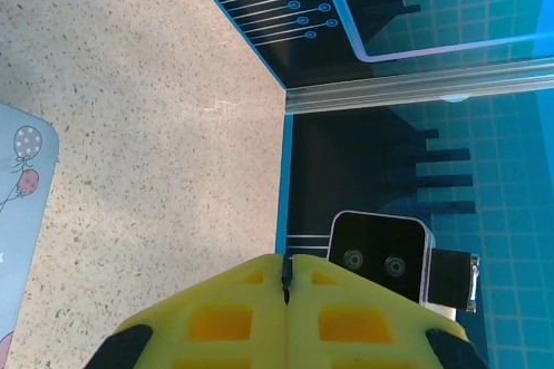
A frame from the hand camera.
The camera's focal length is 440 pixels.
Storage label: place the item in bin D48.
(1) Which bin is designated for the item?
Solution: Bin D48
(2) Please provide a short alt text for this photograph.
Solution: A yellow gripper is positioned above a speckled surface beside dark and blue panels.
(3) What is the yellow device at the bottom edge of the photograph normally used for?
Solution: It is normally used for grasping and holding objects.
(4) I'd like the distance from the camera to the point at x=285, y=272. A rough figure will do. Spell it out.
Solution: Eight centimetres
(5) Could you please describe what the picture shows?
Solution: The picture shows a yellow gripper near a black device with two round, lens-like features, alongside a pale speckled surface, blue and black panels, and part of a light-coloured item decorated with balloons.
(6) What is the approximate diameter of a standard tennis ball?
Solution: Approximately 6.7 centimetres
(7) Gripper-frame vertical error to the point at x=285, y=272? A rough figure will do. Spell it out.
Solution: Up by one centimetre
